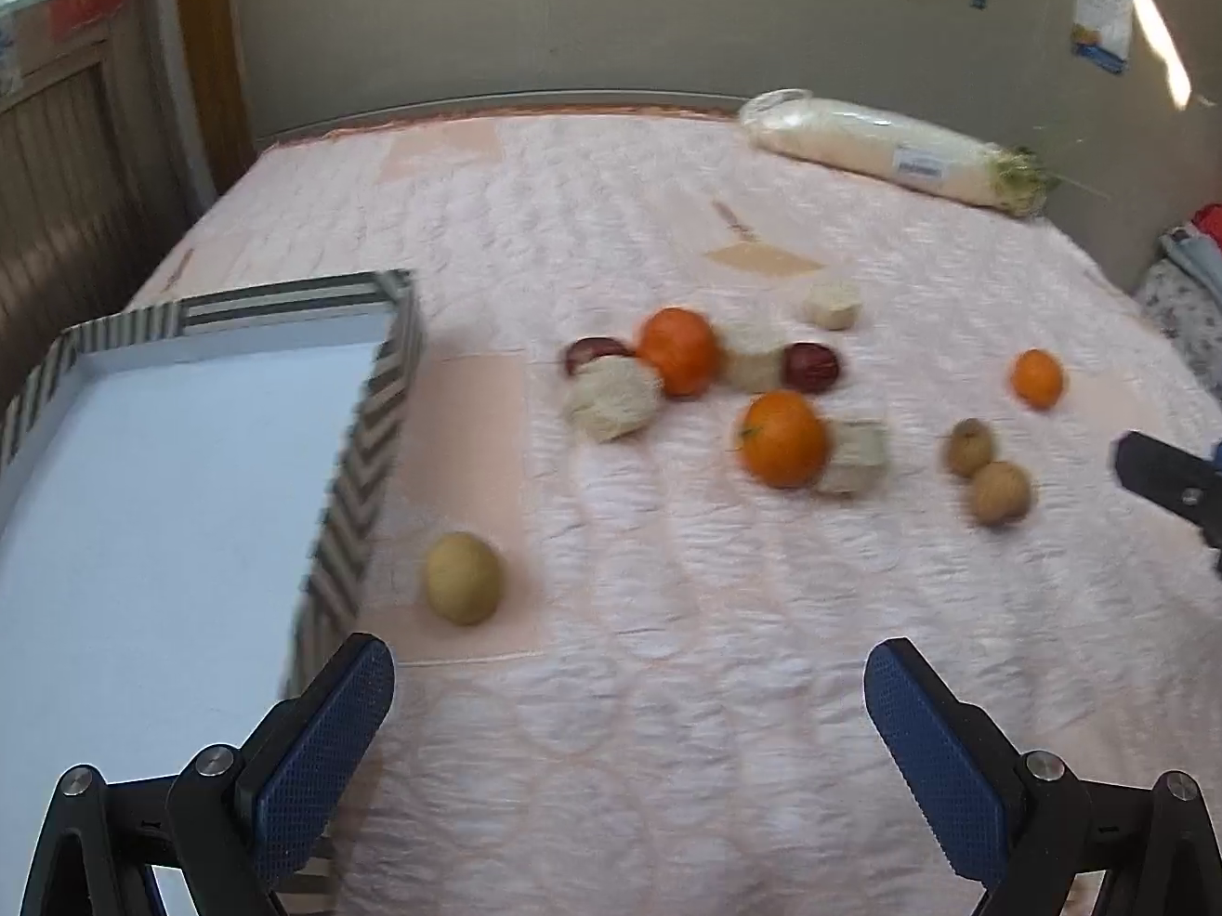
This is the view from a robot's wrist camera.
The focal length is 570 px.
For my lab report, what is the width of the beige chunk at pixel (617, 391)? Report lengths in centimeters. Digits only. 3.6
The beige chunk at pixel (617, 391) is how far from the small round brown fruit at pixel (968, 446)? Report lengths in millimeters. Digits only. 141
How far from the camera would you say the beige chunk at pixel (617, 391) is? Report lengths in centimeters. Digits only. 20.2
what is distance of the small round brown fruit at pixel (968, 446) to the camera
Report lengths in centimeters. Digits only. 20.0
